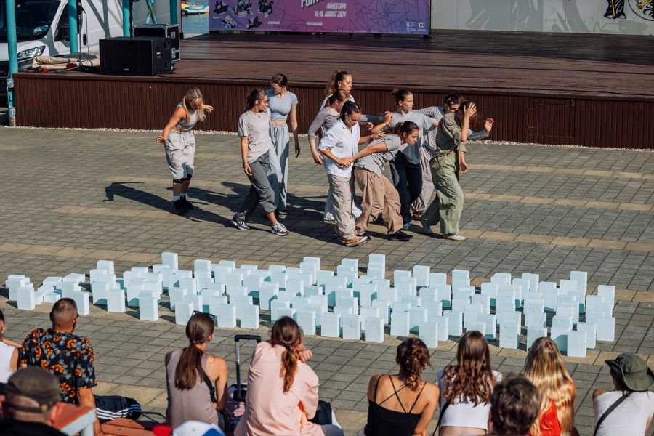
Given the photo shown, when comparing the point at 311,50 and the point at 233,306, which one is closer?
the point at 233,306

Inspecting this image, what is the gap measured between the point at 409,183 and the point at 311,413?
9188 millimetres

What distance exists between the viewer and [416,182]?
1817 centimetres

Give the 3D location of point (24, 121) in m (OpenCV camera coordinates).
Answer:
(-5.58, -1.77, 29.32)

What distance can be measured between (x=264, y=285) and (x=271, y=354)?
16.7 feet

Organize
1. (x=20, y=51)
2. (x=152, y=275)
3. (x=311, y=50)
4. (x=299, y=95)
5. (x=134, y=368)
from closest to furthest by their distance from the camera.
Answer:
1. (x=134, y=368)
2. (x=152, y=275)
3. (x=299, y=95)
4. (x=20, y=51)
5. (x=311, y=50)

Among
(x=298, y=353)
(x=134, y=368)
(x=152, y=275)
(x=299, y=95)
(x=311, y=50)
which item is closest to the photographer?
(x=298, y=353)

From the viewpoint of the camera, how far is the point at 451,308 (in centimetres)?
1412

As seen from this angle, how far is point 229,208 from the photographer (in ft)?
65.2

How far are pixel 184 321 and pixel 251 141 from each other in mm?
4581

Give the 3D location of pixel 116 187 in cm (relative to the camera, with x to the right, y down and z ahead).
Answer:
(-287, -42, 2174)

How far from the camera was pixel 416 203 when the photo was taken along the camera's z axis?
18.8 metres

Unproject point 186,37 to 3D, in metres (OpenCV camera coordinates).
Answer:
(-4.22, -5.41, 47.70)

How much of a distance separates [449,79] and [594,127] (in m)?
6.65

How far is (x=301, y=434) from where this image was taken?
9.13 metres

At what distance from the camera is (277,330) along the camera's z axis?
904 centimetres

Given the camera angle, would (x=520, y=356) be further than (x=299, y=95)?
No

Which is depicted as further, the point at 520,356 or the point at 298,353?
the point at 520,356

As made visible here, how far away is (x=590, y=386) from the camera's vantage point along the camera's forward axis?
11.4 meters

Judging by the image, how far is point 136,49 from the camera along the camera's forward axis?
96.7 feet

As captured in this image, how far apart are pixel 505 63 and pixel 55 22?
33.3 feet

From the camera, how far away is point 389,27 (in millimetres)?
47422

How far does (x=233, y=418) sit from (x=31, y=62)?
2471 centimetres
